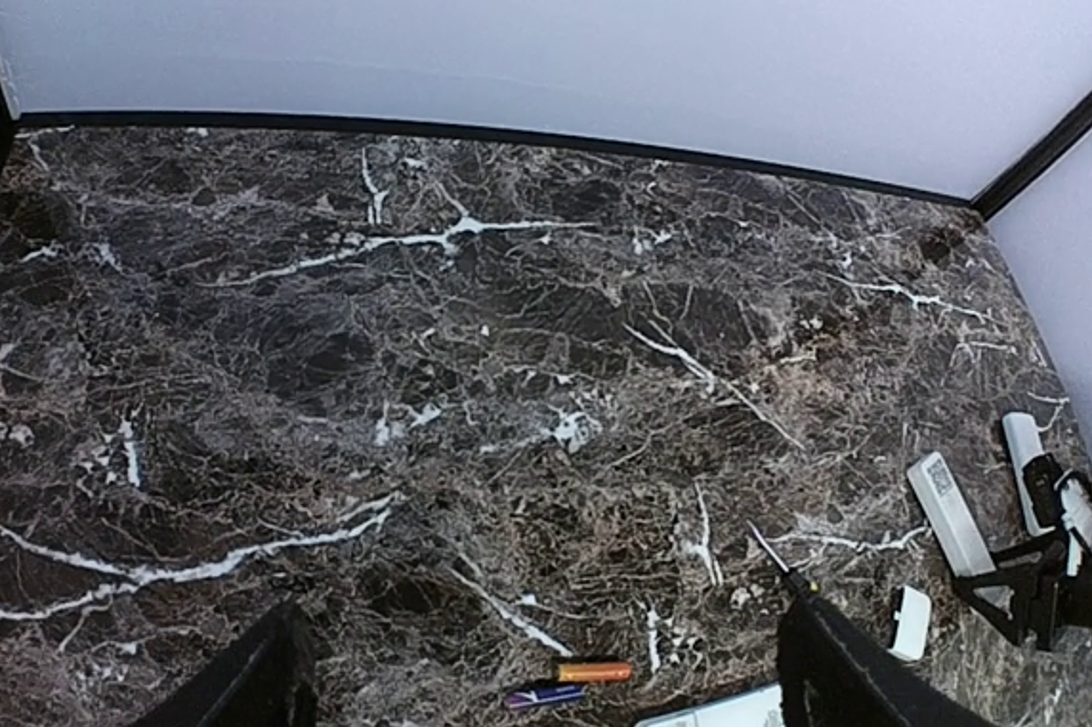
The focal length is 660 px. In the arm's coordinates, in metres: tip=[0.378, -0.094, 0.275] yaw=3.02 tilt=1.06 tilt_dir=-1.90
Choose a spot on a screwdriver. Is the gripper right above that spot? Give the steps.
Screwdriver: pixel (793, 579)
Where the gripper would land: (375, 667)
Offset right in the picture ≈ 0.265 m
Offset up in the picture ≈ 0.052 m
Picture right, in the arm's axes = (cos(yaw), sin(yaw)) = (cos(3.02), sin(3.02)) = (-0.993, 0.121)
Picture up, in the arm's axes = (-sin(yaw), cos(yaw)) = (-0.121, -0.993)
Move = offset right * picture right + offset up * picture up = 0.265 * (-0.993, 0.121) + 0.052 * (-0.121, -0.993) = (-0.269, -0.020) m
New position = tip + move = (0.378, -0.094) + (-0.269, -0.020) = (0.109, -0.114) m
Distance to move = sqrt((-0.269)^2 + (-0.020)^2) = 0.270 m
Lined up (within 0.02 m)? 0.270 >= 0.02, so no
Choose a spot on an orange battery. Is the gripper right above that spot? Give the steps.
Orange battery: pixel (569, 670)
Where the gripper would land: (375, 667)
Offset right in the picture ≈ 0.105 m
Offset up in the picture ≈ 0.002 m
Picture right, in the arm's axes = (cos(yaw), sin(yaw)) = (cos(3.02), sin(3.02)) = (-0.993, 0.121)
Picture up, in the arm's axes = (-sin(yaw), cos(yaw)) = (-0.121, -0.993)
Move = offset right * picture right + offset up * picture up = 0.105 * (-0.993, 0.121) + 0.002 * (-0.121, -0.993) = (-0.105, 0.011) m
New position = tip + move = (0.378, -0.094) + (-0.105, 0.011) = (0.273, -0.083) m
Distance to move = sqrt((-0.105)^2 + 0.011^2) = 0.106 m
Lined up (within 0.02 m)? 0.106 >= 0.02, so no
